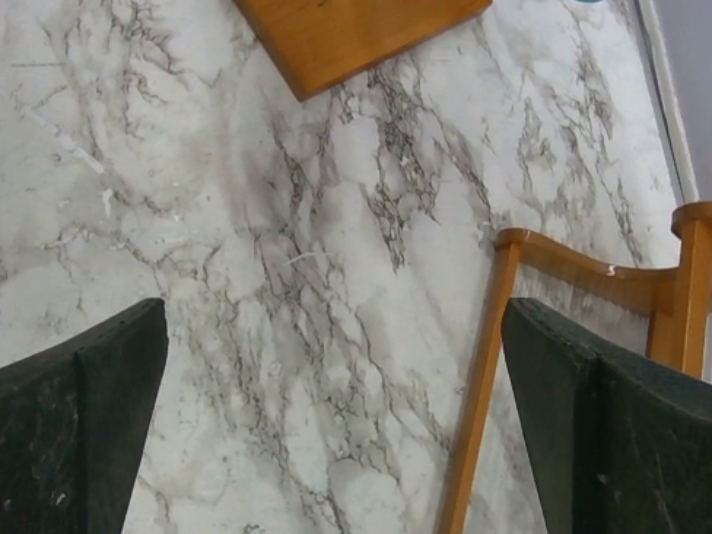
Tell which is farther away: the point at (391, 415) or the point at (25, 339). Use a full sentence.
Between the point at (25, 339) and the point at (391, 415), the one that lies farther from the camera is the point at (391, 415).
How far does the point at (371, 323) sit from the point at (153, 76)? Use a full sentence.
Measured point to point, the point at (153, 76) and the point at (371, 323) are 0.234 meters apart.
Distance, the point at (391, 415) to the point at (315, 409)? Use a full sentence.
Measured in 3D, the distance from the point at (391, 415) to the point at (315, 409) is 0.057 meters.
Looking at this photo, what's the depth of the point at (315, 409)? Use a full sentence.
Seen from the camera, the point at (315, 409) lies at a depth of 0.399 meters.
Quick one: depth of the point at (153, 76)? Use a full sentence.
The estimated depth of the point at (153, 76) from the camera is 0.397 meters.
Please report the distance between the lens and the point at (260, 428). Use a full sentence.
The image puts the point at (260, 428) at a depth of 0.383 meters.
